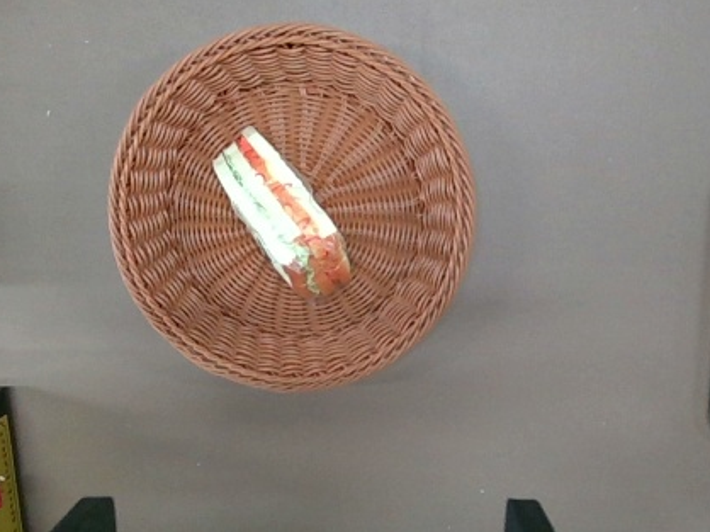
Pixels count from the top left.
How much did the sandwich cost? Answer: Can't tell from the photo.
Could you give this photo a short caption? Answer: A wrapped sandwich lies in a round brown wicker basket.
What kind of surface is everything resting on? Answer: It's a plain, smooth grey surface.
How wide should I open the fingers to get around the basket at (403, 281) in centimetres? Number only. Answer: 29.1
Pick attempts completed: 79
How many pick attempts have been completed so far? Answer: So far, 79 pick attempts have been completed.
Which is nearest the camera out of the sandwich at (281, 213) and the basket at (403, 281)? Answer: sandwich
